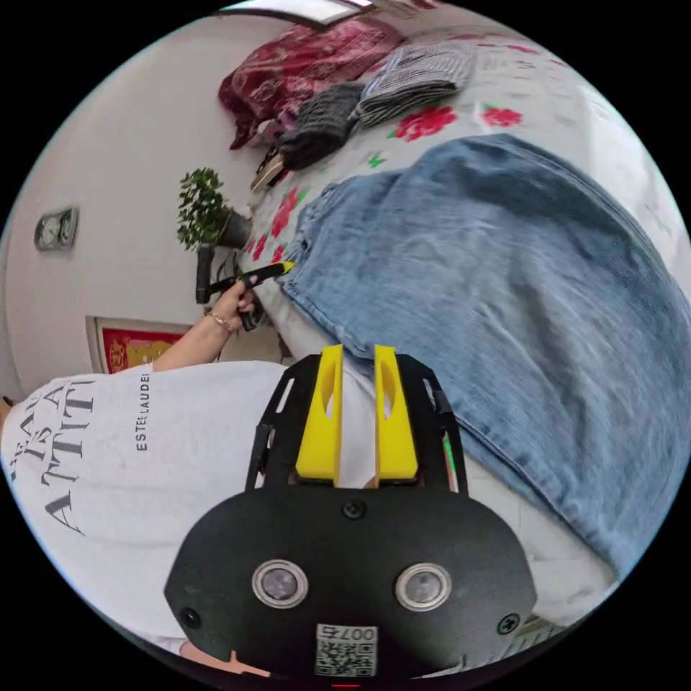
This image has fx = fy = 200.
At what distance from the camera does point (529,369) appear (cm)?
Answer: 13.5
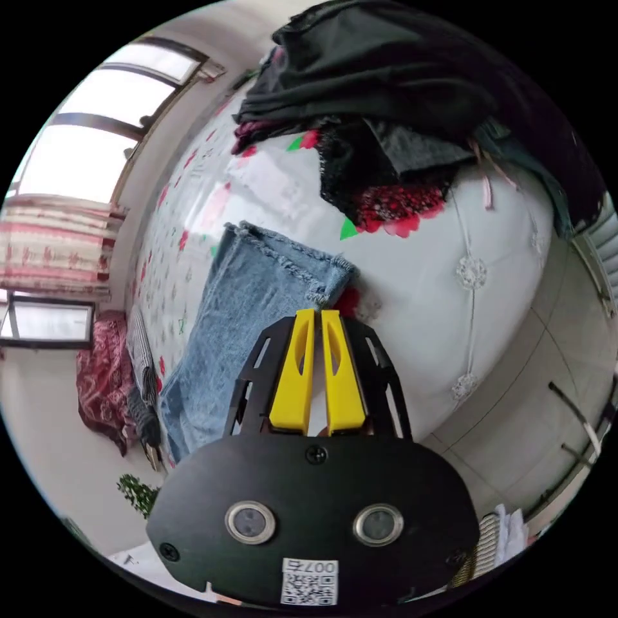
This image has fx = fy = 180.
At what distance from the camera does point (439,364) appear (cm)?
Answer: 15.7
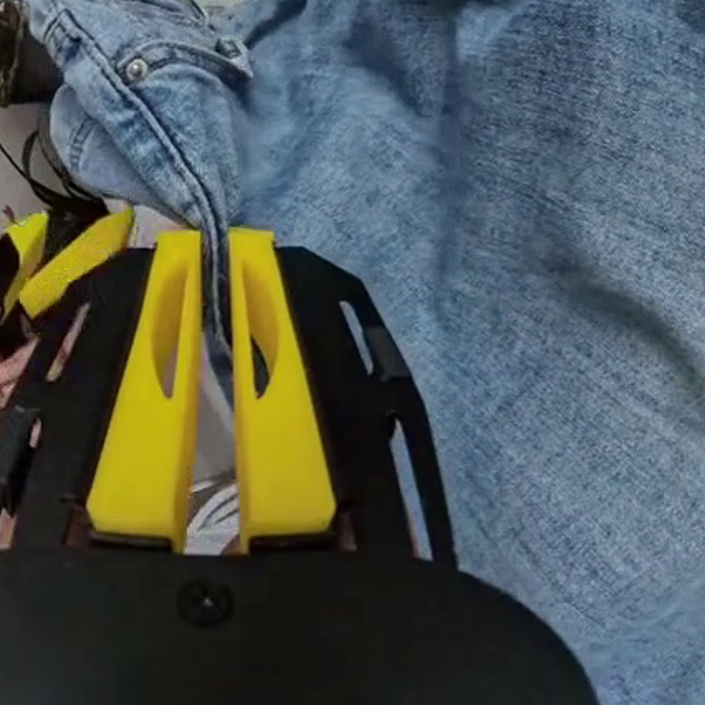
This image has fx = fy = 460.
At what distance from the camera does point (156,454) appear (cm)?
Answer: 6.8
